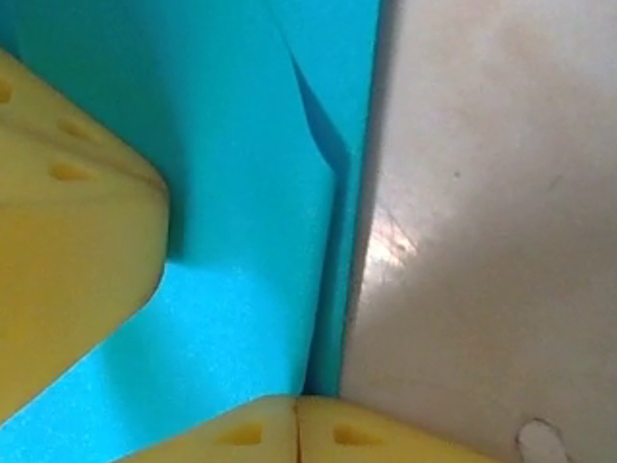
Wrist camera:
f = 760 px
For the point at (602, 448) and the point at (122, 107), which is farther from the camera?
The farther one is the point at (122, 107).

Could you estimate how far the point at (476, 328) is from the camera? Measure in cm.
Roughly 7.8 centimeters from the viewpoint.

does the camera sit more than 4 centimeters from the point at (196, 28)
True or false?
True

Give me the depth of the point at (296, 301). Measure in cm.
About 8.8 centimeters from the camera.

